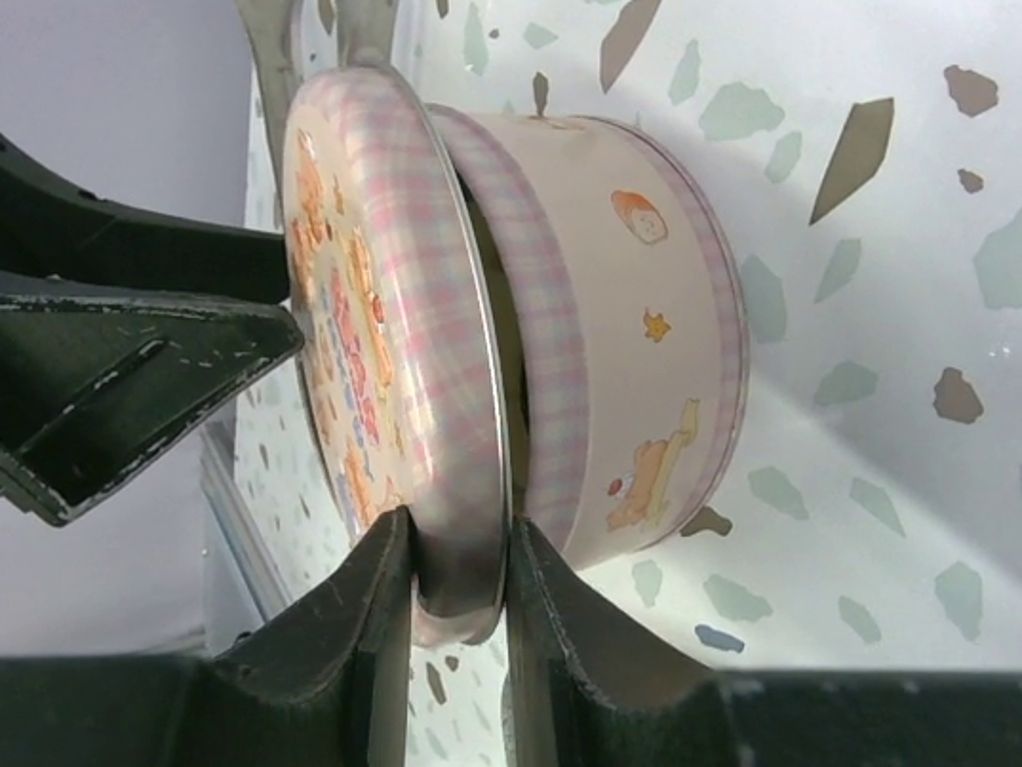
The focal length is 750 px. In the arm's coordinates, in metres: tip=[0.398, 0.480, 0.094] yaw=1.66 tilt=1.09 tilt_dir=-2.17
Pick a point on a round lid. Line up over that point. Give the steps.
Round lid: at (402, 373)
Spot straight below the gripper: (652, 481)
Error right in the picture ≈ 0.007 m, after correcting for the viewing angle (in raw pixels, the point is left of the landing spot)
Error up in the picture ≈ 0.036 m
Picture right, in the arm's axes = (cos(yaw), sin(yaw)) = (cos(1.66), sin(1.66)) = (-0.089, 0.996)
Picture up, in the arm's axes = (-sin(yaw), cos(yaw)) = (-0.996, -0.089)
Move = error right × picture right + error up × picture up = 0.007 × (-0.089, 0.996) + 0.036 × (-0.996, -0.089) = (-0.036, 0.004) m
New position = tip + move = (0.398, 0.480) + (-0.036, 0.004) = (0.362, 0.484) m
Distance to move = √((-0.036)² + 0.004²) = 0.036 m
Lined up before the move (within 0.02 m)? 0.036 ≥ 0.02, so no
